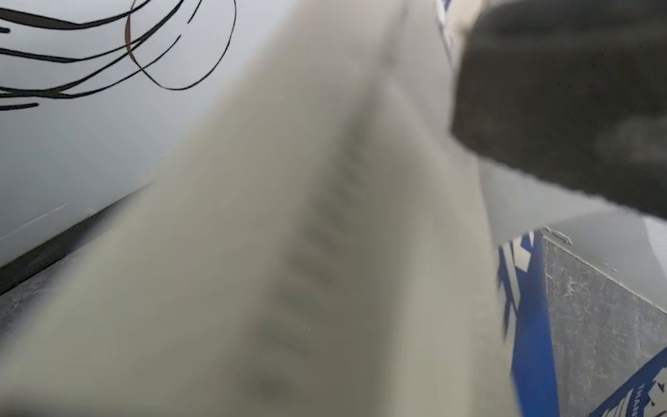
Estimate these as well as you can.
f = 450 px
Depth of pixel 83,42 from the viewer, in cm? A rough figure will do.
Estimated at 43 cm.

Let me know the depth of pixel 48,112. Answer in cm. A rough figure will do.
The depth is 44 cm.

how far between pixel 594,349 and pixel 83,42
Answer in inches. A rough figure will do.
Around 22 in.

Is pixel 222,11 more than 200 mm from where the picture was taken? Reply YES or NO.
YES

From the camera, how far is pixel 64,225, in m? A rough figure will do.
0.49 m.

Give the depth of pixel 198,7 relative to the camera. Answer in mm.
Roughly 492 mm.

